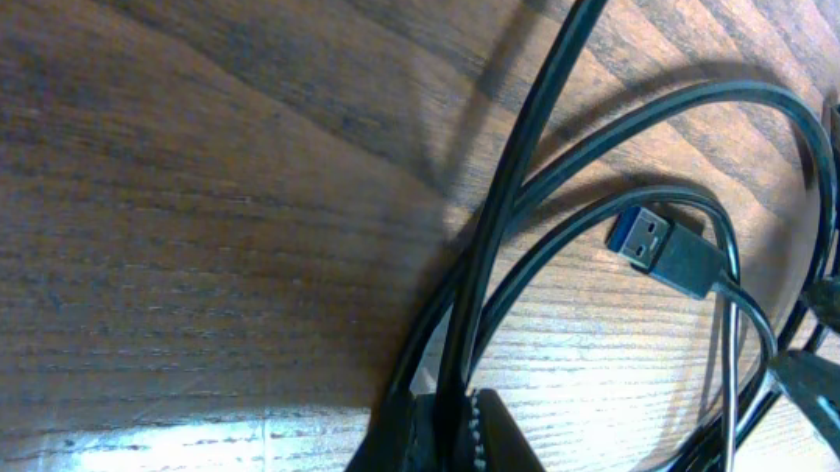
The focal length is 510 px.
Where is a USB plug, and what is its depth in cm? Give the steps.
Location: (666, 251)
Edge pixels: (655, 276), (680, 225)
Size in pixels = √((680 − 655)² + (276 − 225)²) = 57 px
Real size ≈ 1.4 cm
Depth = focal length × real size / size in pixels = 510 × 1.4 / 57 = 12.5 cm
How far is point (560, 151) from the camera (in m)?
0.10
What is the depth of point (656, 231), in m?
0.12
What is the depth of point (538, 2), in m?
0.08
